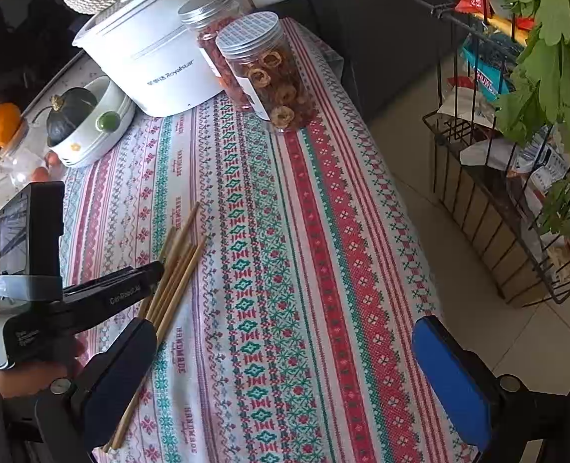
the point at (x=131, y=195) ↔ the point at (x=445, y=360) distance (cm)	36.7
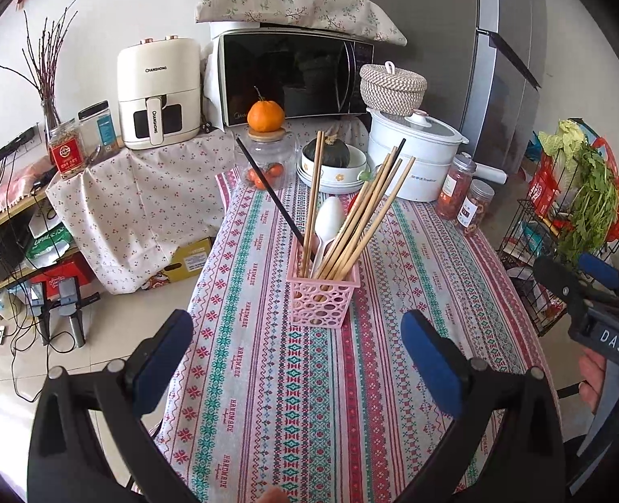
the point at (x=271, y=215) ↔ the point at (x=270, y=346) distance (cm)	26.4
